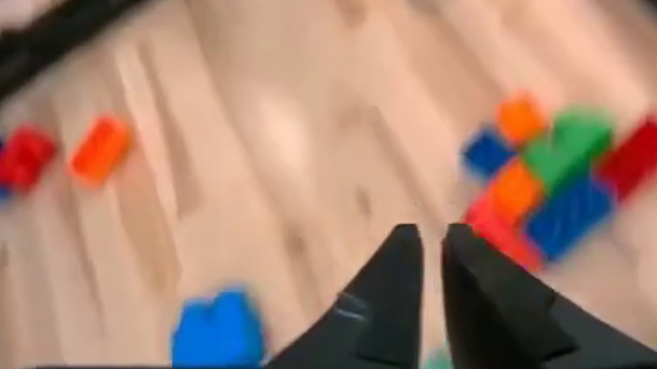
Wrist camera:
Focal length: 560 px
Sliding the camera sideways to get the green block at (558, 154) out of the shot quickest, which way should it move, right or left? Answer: left
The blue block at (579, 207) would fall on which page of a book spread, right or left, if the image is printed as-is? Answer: right
